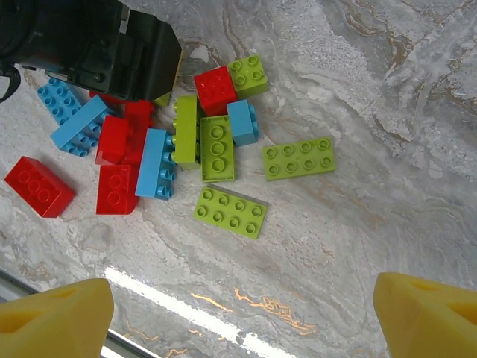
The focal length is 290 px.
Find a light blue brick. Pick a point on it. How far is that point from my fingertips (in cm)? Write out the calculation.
Where the fingertips would meet: pixel (242, 289), depth ≈ 9.3 cm
Light blue brick: pixel (156, 177), depth ≈ 26.1 cm
Forward = object depth - fingertip depth = 26.1 - 9.3 = 16.8 cm
Right of the fingertips ≈ -7.5 cm
Down from the fingertips ≈ -3.7 cm
Straight-line distance = sqrt(forward^2 + right^2 + down^2) = sqrt(16.8^2 + (-7.5)^2 + (-3.7)^2) = 18.8 cm
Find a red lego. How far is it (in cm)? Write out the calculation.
Pixel: (35, 183)
Edge pixels: (15, 165), (63, 209)
Size in the image = sqrt((63 - 15)^2 + (209 - 165)^2) = 65 px
True size ≈ 6.7 cm
Depth = focal length * true size / size in the image = 290 * 6.7 / 65 = 29.9 cm
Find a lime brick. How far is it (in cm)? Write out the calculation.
Pixel: (239, 215)
Edge pixels: (198, 202), (262, 223)
Size in the image = sqrt((262 - 198)^2 + (223 - 202)^2) = 67 px
True size ≈ 6.3 cm
Depth = focal length * true size / size in the image = 290 * 6.3 / 67 = 27.3 cm
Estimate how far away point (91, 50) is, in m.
0.197
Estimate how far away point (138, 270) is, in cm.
28.2
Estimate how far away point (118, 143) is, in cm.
24.8
